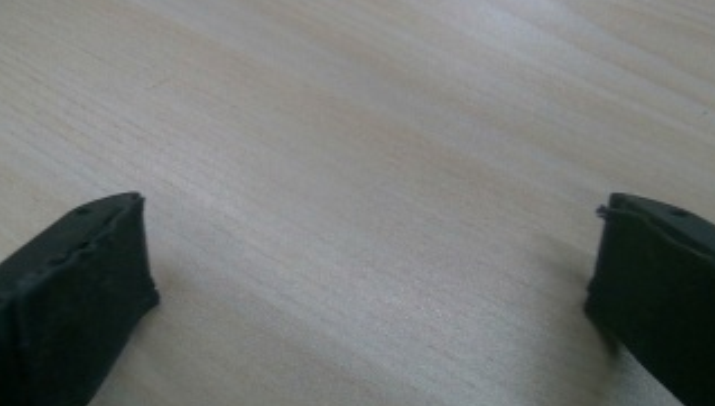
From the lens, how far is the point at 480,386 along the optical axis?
9.5cm

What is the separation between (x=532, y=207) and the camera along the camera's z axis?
0.111 m

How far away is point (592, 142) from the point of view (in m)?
0.119

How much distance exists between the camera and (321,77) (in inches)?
4.83

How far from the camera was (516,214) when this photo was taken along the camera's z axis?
11.0cm

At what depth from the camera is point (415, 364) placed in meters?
0.096

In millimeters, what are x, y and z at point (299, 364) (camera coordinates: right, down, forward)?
(-11, 31, 94)

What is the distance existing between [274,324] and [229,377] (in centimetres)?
1.3

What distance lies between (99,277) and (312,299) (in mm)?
43

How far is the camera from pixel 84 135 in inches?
4.40

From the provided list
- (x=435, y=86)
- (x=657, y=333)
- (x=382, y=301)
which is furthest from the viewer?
(x=435, y=86)

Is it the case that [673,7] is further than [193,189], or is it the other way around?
[673,7]

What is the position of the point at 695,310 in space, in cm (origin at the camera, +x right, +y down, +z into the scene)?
(4.5, 1.4, 6.9)

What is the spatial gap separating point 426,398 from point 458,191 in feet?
0.144

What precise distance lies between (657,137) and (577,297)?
4.7cm

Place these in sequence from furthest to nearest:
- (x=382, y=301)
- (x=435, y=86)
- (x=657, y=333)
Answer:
(x=435, y=86) → (x=382, y=301) → (x=657, y=333)

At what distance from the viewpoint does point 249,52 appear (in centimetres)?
12.5

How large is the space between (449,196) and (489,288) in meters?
0.022

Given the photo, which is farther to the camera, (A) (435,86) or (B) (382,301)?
(A) (435,86)

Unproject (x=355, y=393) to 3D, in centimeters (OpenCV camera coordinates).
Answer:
(-0.1, 3.5, 9.3)

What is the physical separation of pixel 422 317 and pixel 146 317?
5.5cm

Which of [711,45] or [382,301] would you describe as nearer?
[382,301]

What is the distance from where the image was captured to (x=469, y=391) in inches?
3.71
